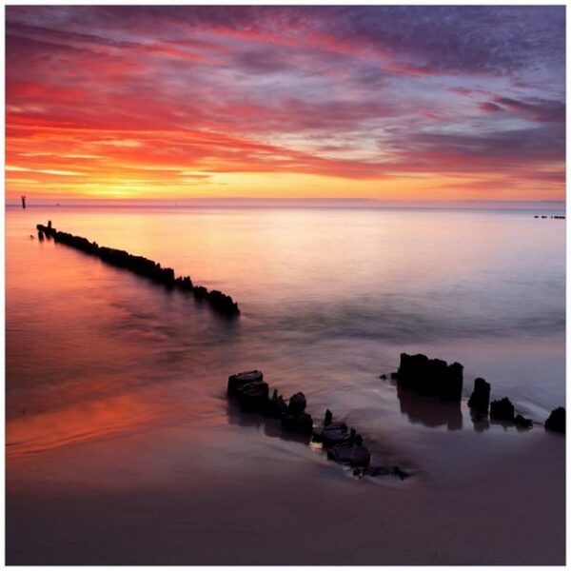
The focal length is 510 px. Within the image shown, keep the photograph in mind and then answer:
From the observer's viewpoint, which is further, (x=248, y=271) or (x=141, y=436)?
(x=248, y=271)

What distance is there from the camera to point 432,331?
1898 cm

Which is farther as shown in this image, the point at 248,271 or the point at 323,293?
the point at 248,271

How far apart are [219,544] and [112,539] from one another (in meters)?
1.35

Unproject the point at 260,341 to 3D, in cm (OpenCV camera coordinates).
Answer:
(-85, 187, 1727)

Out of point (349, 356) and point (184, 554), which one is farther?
point (349, 356)

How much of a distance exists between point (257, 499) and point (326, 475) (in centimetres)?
127

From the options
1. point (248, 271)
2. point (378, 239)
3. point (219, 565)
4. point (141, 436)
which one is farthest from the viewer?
point (378, 239)

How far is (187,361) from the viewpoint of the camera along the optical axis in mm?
14883

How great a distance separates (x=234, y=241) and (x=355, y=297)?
36.7 metres

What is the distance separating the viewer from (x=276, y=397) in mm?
10945

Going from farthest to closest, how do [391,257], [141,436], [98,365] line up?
[391,257] → [98,365] → [141,436]

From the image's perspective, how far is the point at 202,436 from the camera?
9.77 metres

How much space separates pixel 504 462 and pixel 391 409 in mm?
2822

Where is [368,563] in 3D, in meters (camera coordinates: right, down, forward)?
(1.03, 3.44, 6.33)

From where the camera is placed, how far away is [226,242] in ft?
194

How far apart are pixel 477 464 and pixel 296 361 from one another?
6856 millimetres

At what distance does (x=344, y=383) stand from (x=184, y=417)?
4.30 metres

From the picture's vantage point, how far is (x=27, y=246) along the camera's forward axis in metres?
49.4

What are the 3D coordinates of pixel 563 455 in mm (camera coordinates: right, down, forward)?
(5092, 3108, 9383)

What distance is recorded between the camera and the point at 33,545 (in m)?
6.42

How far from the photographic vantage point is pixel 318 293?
87.0ft

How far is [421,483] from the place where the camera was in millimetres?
8273
